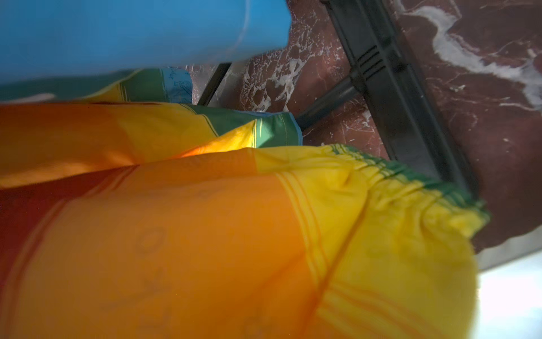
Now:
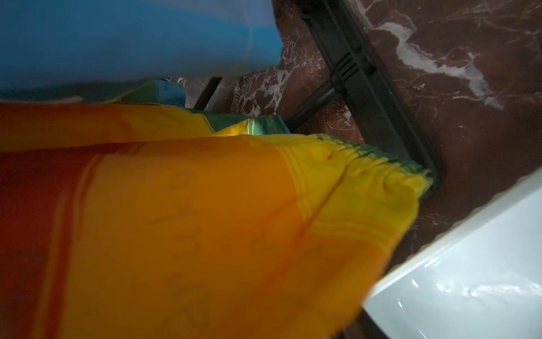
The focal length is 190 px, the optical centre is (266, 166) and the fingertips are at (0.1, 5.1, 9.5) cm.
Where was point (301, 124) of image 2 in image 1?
[315, 121]
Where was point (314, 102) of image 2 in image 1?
[330, 100]
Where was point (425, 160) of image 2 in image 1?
[456, 177]
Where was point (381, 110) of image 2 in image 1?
[408, 115]
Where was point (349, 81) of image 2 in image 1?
[372, 80]
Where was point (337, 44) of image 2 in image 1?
[360, 34]
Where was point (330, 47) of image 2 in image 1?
[352, 37]
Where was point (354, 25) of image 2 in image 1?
[383, 9]
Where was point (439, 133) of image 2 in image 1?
[476, 145]
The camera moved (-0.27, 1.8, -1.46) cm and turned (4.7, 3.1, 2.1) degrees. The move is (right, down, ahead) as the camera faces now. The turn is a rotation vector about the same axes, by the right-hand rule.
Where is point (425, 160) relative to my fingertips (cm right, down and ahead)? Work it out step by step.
In image 1: (456, 177)
Lens distortion: small
Corrected for the turn = (456, 177) rotated by (-4.7, -3.1, -2.1) degrees = (438, 185)
Shift in y = 185 - 160 = 25 px
Pixels from centre = 185 - 166 = 19 px
Depth = (focal length * move down - pixels from centre * move ahead) / shift = (190 * 1.8 - 19 * (-1.46)) / 25 = (342 - (-27.74)) / 25 = 369.74 / 25 = 14.8 cm
Right of the camera = (x - centre x) * depth / focal length = (425 - 266) * 14.8 / 190 = 12.4 cm
Down from the camera = (y - centre y) * depth / focal length = (160 - 166) * 14.8 / 190 = -0.5 cm
Offset = (right, down, depth) - fingertips = (12.4, -0.5, 14.8) - (0.1, 5.1, 9.5) = (12.3, -5.6, 5.3) cm
Between the fingers? no
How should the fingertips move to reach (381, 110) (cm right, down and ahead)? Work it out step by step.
In image 1: (408, 115)
Lens distortion: small
Corrected for the turn = (408, 115) rotated by (-4.7, -3.1, -2.1) degrees = (389, 128)
Shift in y = 128 - 110 = 18 px
Pixels from centre = 128 - 166 = -38 px
Depth = (focal length * move down - pixels from centre * move ahead) / shift = (190 * 1.8 - (-38) * (-1.46)) / 18 = (342 - 55.48) / 18 = 286.52 / 18 = 15.9 cm
Right of the camera: about 9.6 cm
Down from the camera: about -4.4 cm
Offset = (right, down, depth) - fingertips = (9.6, -4.4, 15.9) - (0.1, 5.1, 9.5) = (9.5, -9.5, 6.4) cm
Between the fingers? no
